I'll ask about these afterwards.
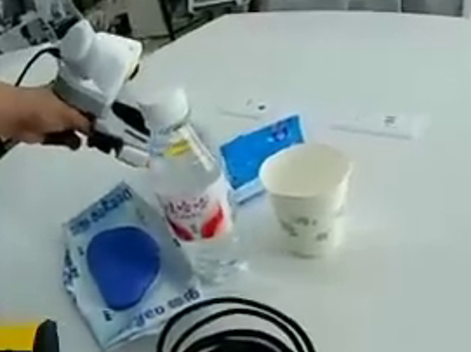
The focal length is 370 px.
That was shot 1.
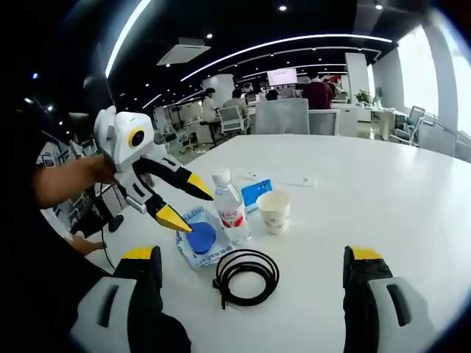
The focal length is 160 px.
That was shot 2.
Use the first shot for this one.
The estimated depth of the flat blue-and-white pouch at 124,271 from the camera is 0.34 meters.
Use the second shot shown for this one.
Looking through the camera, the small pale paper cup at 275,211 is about 0.31 meters away.
